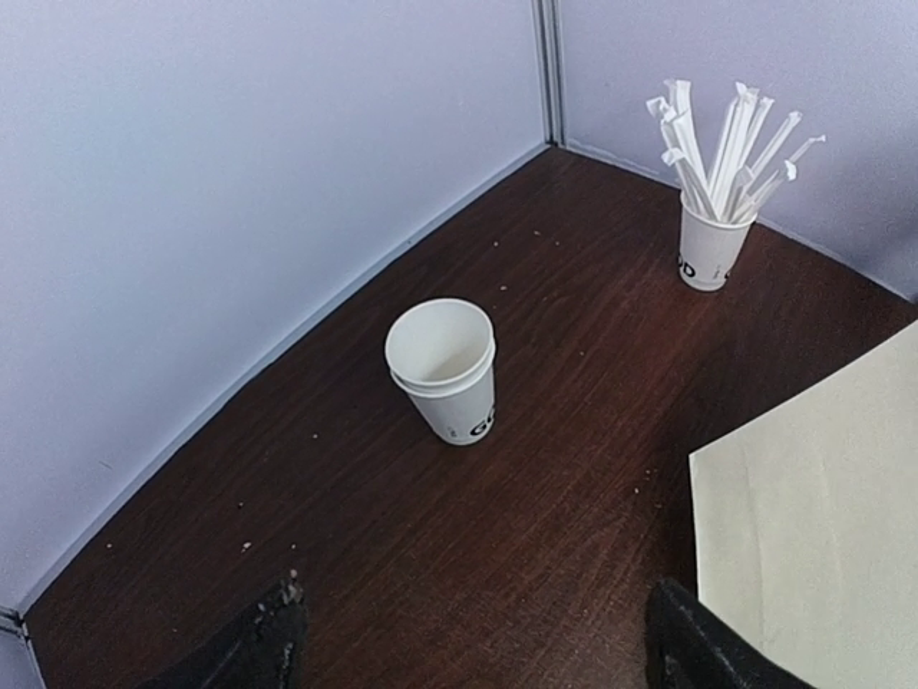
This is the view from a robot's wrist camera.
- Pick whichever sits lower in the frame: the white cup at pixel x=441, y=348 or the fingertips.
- In the frame, the fingertips appear lower than the white cup at pixel x=441, y=348.
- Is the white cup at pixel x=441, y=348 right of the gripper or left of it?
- Left.
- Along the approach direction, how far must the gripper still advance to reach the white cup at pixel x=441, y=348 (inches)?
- 13 inches.
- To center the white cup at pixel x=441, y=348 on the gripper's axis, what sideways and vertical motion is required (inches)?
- Left 1 inch, down 3 inches.
